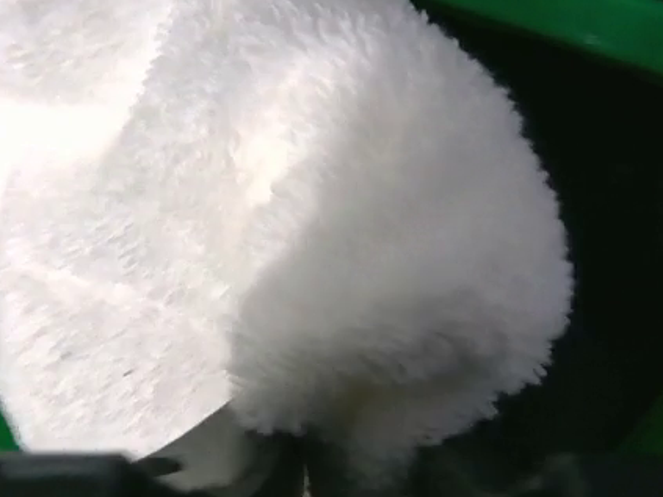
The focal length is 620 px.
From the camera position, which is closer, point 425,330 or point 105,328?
point 425,330

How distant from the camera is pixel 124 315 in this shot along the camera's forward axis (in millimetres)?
143

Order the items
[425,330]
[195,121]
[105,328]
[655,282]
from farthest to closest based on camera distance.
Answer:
1. [655,282]
2. [105,328]
3. [195,121]
4. [425,330]

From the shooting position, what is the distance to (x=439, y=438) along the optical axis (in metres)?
0.09

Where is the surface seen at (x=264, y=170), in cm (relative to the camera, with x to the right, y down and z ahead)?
(-1.2, -1.4, 11.4)

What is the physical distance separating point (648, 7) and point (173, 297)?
108 mm

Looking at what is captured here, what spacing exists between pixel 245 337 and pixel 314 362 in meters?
0.01

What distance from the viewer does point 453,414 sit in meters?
0.09

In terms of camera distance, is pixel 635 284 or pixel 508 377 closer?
pixel 508 377

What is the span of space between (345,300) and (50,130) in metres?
0.09

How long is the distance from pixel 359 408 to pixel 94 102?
0.09m

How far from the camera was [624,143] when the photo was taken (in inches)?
6.55

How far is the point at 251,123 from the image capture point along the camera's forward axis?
0.12 m

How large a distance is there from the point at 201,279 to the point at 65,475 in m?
0.09

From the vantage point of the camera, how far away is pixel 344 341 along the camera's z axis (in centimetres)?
9.9

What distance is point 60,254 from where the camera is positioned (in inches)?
5.78

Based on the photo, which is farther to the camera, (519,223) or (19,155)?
(19,155)

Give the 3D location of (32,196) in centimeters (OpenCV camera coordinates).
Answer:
(-7.2, -1.2, 15.1)

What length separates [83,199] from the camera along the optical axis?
5.59 inches

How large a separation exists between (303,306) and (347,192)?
2.1 centimetres

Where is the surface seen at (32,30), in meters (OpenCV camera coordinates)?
(-0.067, -0.049, 0.142)

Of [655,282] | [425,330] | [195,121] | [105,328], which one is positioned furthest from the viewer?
[655,282]

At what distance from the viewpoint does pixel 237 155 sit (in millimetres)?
118
